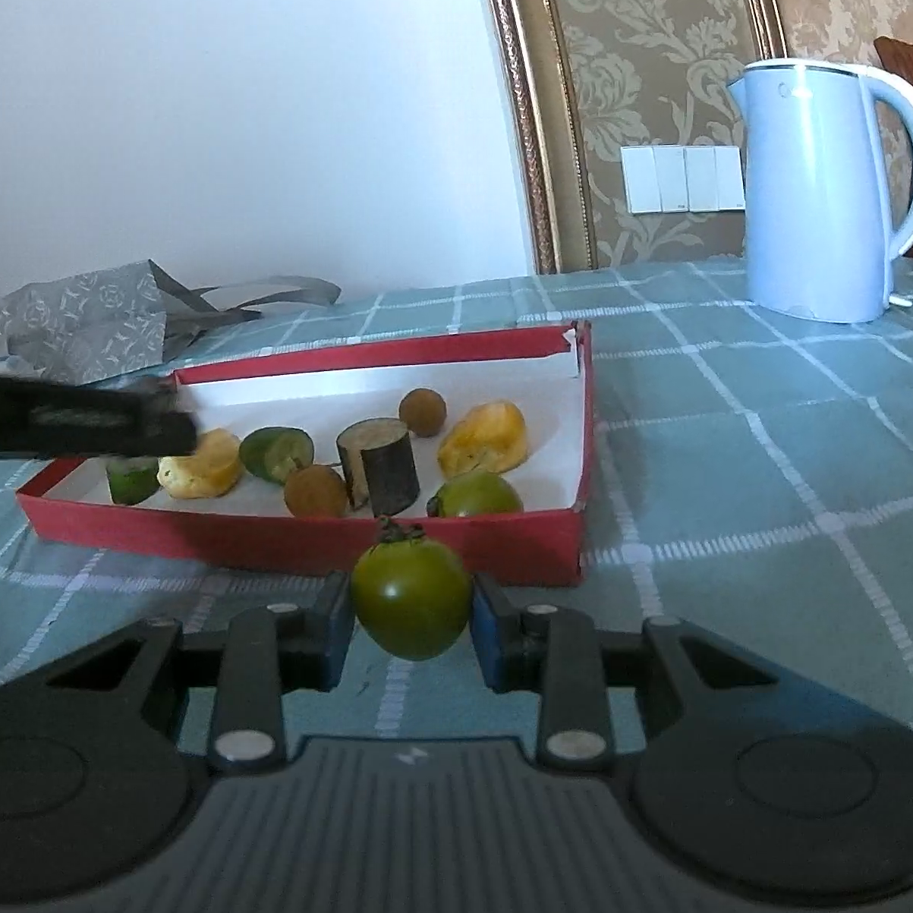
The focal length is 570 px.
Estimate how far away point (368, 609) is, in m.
0.13
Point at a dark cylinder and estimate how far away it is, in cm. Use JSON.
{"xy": [380, 466], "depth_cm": 25.1}
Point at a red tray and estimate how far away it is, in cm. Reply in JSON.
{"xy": [306, 546], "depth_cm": 22.0}
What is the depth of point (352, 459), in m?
0.25
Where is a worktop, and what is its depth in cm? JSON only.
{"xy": [807, 496], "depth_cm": 21.1}
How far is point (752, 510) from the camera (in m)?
0.21
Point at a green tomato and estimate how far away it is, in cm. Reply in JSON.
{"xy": [410, 599], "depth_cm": 12.5}
